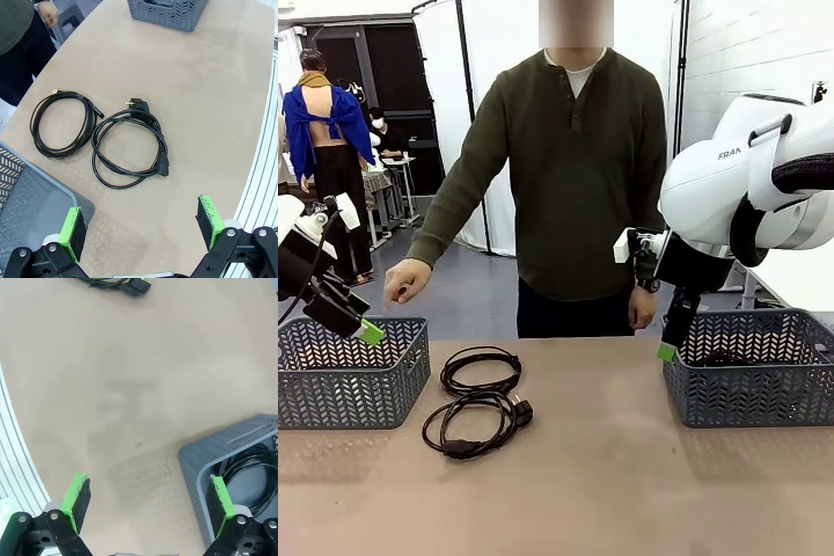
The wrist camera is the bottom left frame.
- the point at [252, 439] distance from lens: 0.24 m
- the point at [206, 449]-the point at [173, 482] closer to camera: the point at [206, 449]
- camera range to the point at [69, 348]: 0.33 m
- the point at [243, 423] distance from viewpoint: 0.34 m
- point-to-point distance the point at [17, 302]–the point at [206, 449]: 0.42 m
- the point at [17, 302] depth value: 0.31 m
